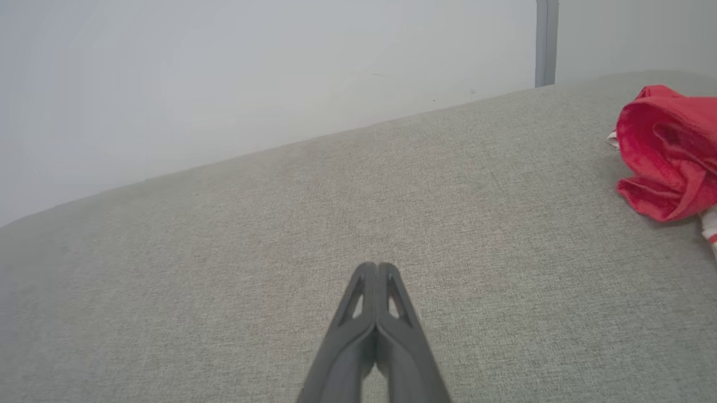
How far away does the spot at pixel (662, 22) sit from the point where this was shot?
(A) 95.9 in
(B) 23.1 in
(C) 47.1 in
(B) 23.1 in
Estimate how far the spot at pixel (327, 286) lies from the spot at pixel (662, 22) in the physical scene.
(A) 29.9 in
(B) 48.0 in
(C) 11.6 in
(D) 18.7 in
(A) 29.9 in
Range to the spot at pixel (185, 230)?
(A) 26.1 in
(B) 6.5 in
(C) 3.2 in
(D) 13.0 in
(D) 13.0 in
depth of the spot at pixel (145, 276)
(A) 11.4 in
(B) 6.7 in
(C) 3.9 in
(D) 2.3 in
(A) 11.4 in
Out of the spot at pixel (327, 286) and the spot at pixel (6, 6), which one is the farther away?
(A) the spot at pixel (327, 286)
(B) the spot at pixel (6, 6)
(B) the spot at pixel (6, 6)
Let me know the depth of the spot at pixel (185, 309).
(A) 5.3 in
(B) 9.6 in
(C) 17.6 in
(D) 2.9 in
(B) 9.6 in
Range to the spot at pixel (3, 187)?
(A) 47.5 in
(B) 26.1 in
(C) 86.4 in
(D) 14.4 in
(B) 26.1 in
